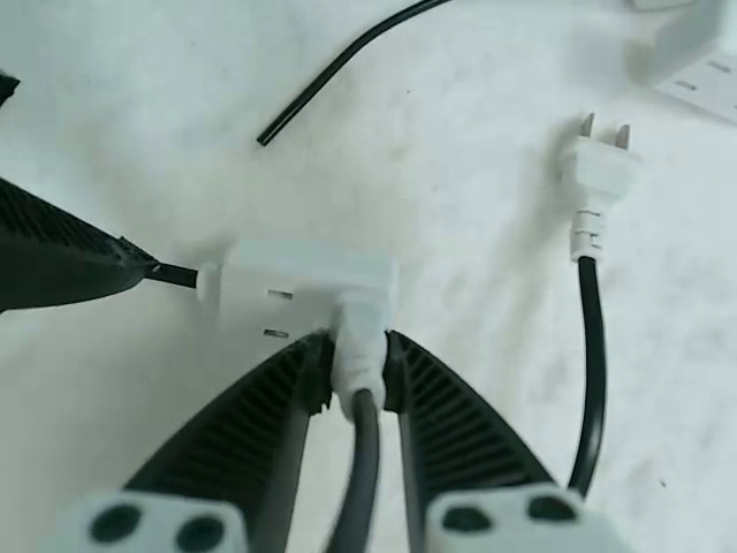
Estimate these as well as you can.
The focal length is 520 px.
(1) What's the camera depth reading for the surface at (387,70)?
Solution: 185 mm
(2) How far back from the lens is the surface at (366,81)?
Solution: 185 mm
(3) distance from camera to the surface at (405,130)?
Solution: 187 mm
